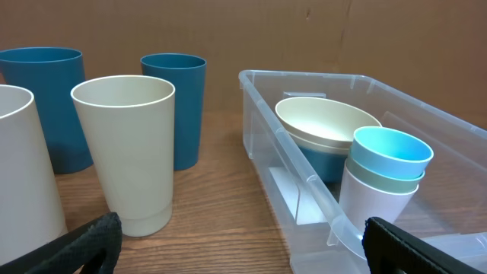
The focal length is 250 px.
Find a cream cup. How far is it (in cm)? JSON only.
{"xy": [129, 152], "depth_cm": 21.9}
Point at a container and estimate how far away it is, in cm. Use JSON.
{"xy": [304, 74], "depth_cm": 47.4}
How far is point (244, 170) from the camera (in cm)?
41.7
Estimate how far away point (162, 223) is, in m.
0.29
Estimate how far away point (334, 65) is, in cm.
62.7
